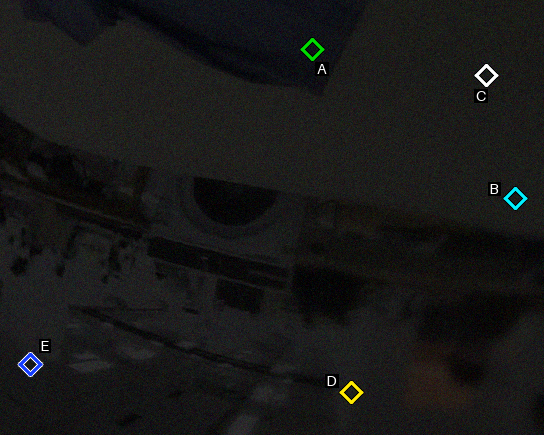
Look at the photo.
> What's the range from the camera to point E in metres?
around 5.614 meters
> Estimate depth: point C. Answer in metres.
around 0.348 meters
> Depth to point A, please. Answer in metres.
around 0.380 meters
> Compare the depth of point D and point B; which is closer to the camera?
point B
